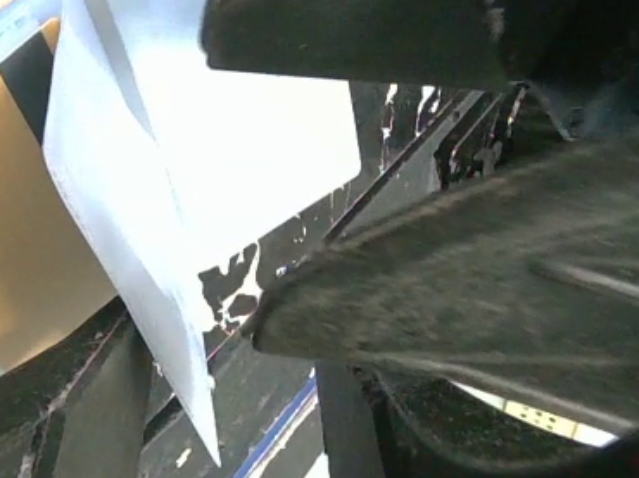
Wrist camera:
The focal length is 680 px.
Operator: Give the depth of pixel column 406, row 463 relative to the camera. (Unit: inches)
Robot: 2.8 in.
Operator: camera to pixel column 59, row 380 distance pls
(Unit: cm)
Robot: 9.1 cm.
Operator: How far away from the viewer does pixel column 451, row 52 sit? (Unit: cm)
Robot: 14.5 cm.
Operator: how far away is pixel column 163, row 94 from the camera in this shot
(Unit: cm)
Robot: 15.5 cm.
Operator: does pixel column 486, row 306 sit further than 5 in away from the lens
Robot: Nope.
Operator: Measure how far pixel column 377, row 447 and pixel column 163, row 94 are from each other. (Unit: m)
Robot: 0.103 m.
